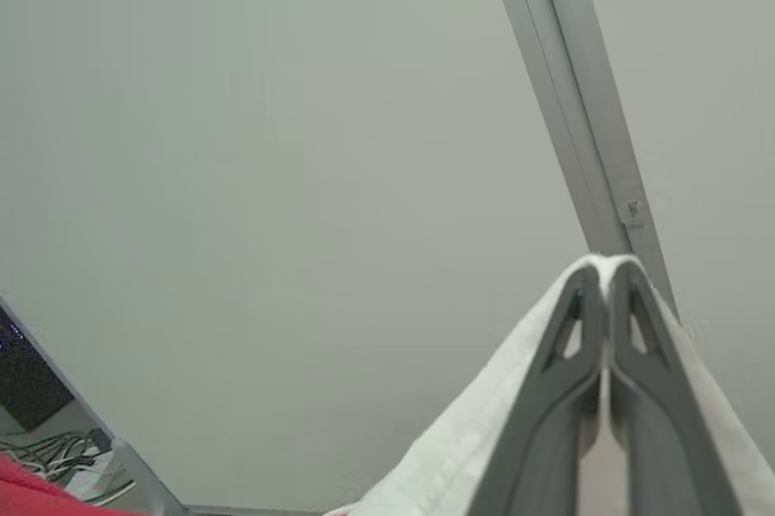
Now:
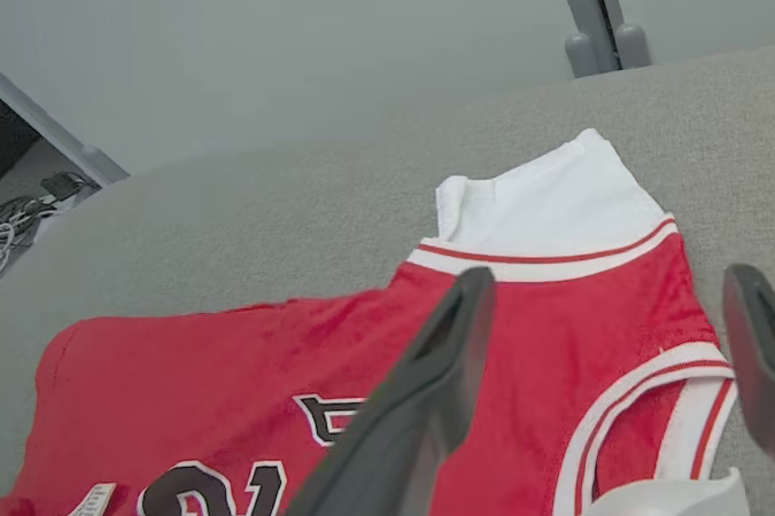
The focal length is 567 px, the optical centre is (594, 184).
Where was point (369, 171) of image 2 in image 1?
out of view
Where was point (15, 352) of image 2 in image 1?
out of view
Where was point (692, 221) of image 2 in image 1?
out of view
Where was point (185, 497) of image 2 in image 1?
out of view
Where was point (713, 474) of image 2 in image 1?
out of view
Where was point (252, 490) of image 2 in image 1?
out of view
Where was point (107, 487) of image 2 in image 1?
out of view
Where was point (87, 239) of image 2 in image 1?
out of view
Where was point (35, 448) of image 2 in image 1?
out of view
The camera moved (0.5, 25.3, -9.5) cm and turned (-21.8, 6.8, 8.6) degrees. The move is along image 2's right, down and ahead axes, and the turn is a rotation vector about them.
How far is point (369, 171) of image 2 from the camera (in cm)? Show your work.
In image 1: out of view, so can't triangulate
Depth by eye ≈ 44.9 cm
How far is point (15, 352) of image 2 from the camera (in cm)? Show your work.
In image 1: out of view, so can't triangulate
Depth by eye ≈ 43.8 cm
